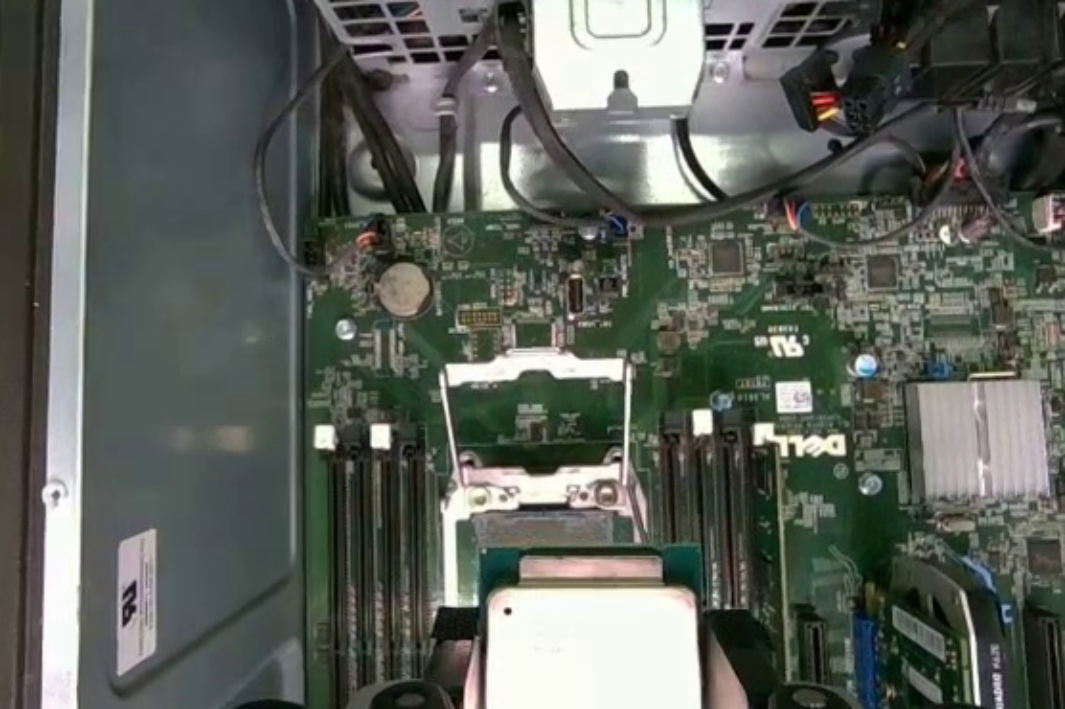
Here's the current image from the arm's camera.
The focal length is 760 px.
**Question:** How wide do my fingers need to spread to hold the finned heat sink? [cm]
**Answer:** 4.7

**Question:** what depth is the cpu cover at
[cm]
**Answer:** 28.5

